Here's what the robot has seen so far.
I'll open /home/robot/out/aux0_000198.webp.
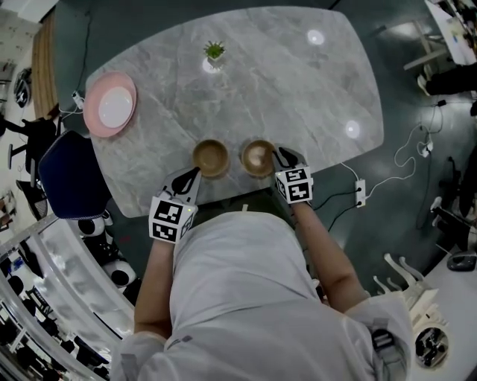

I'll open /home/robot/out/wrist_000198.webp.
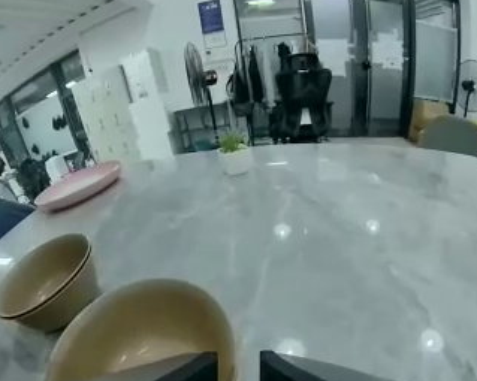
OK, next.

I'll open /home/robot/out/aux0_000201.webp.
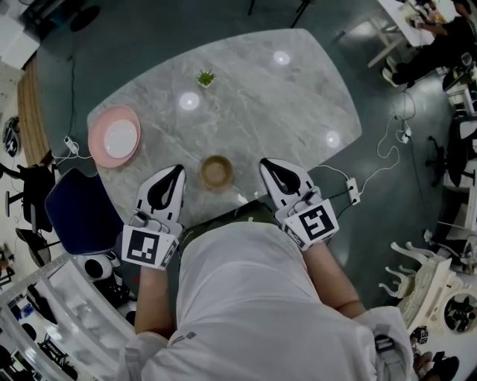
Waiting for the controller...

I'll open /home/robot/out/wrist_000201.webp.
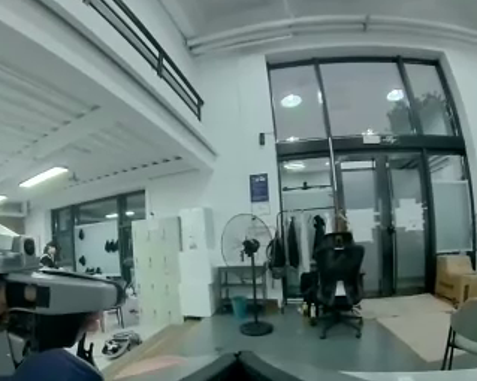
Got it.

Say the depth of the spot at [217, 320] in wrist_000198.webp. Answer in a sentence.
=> Relative to the camera, the spot at [217, 320] in wrist_000198.webp sits at a depth of 12.3 cm.
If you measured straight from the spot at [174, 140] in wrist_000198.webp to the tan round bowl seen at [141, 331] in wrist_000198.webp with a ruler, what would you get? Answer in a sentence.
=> The segment joining the spot at [174, 140] in wrist_000198.webp and the tan round bowl seen at [141, 331] in wrist_000198.webp has a length of 329.8 cm.
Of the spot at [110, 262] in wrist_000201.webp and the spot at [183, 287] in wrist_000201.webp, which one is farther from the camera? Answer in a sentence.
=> Of the two, the spot at [183, 287] in wrist_000201.webp and the spot at [110, 262] in wrist_000201.webp, the farther is the spot at [110, 262] in wrist_000201.webp.
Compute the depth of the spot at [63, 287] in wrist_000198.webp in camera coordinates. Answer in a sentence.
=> From the lens, the spot at [63, 287] in wrist_000198.webp is about 14.6 cm away.
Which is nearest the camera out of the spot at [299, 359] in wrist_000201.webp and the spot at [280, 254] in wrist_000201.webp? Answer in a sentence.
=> Between the spot at [299, 359] in wrist_000201.webp and the spot at [280, 254] in wrist_000201.webp, the one closer to the camera is the spot at [299, 359] in wrist_000201.webp.
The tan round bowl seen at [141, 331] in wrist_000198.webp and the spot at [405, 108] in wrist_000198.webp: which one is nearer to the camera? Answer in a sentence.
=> The tan round bowl seen at [141, 331] in wrist_000198.webp and the spot at [405, 108] in wrist_000198.webp differ in depth, and the closer of them is the tan round bowl seen at [141, 331] in wrist_000198.webp.
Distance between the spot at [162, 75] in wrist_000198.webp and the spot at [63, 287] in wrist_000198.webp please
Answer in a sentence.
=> The real-world distance between the spot at [162, 75] in wrist_000198.webp and the spot at [63, 287] in wrist_000198.webp is approximately 353.7 cm.
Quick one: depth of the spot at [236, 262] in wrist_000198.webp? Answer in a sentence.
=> Looking through the camera, the spot at [236, 262] in wrist_000198.webp is about 21.8 cm away.
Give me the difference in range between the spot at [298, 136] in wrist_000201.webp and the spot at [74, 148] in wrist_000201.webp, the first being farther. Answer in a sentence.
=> The spot at [298, 136] in wrist_000201.webp is farther from the camera than the spot at [74, 148] in wrist_000201.webp by 102.9 cm.
